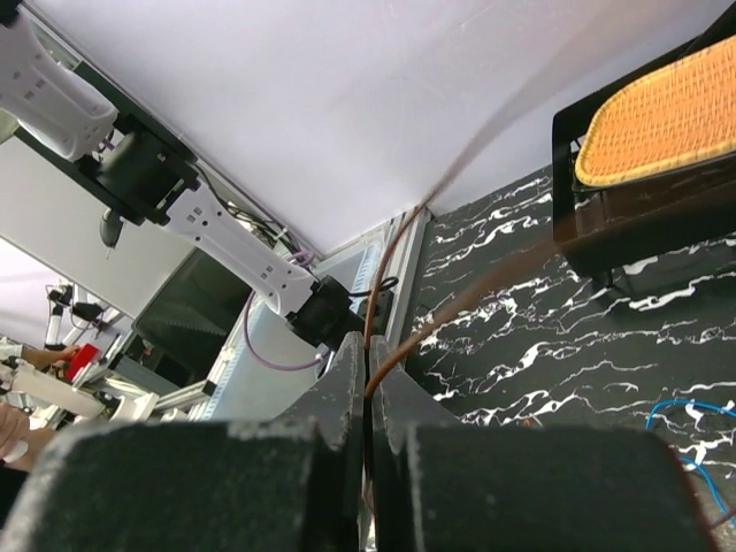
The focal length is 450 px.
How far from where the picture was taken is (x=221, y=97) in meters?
0.780

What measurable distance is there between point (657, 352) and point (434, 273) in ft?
1.118

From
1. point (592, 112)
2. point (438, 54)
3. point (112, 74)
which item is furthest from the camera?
point (112, 74)

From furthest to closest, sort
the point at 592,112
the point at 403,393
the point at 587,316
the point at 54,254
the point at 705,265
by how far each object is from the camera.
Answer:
the point at 54,254
the point at 592,112
the point at 587,316
the point at 705,265
the point at 403,393

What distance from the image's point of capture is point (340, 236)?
95.7 centimetres

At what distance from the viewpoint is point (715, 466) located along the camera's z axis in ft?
0.105

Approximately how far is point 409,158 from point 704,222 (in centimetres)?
48.1

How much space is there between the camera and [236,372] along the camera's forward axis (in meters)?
0.935

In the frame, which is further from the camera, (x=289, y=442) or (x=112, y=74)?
(x=112, y=74)

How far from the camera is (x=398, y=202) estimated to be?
850 mm

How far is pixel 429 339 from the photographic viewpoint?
22.95 inches

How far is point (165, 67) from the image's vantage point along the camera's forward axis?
76.4 cm

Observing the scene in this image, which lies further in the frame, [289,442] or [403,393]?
[403,393]

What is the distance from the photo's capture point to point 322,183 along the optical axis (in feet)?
2.835

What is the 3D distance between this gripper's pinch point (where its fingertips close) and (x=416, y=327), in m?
0.474

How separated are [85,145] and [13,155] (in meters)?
1.932

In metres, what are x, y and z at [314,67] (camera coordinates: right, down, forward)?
(-0.090, -0.331, 0.694)

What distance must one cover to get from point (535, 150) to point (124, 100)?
21.55 inches

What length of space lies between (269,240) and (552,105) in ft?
1.955

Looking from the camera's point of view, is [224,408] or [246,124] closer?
[246,124]

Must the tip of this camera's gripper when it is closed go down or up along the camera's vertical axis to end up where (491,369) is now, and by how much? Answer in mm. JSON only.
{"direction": "down", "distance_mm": 75}

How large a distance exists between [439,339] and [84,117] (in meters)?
0.433

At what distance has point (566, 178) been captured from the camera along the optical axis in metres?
0.524

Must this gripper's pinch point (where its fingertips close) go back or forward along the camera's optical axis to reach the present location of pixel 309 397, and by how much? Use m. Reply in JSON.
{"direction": "back", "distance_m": 0.058}

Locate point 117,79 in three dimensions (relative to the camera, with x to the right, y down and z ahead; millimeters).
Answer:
(-463, -365, 809)

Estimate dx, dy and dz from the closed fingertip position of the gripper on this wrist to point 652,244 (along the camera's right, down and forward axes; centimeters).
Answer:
(25.0, -5.2, 24.6)

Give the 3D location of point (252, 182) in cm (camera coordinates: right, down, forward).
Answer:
(-24.3, -20.0, 91.0)
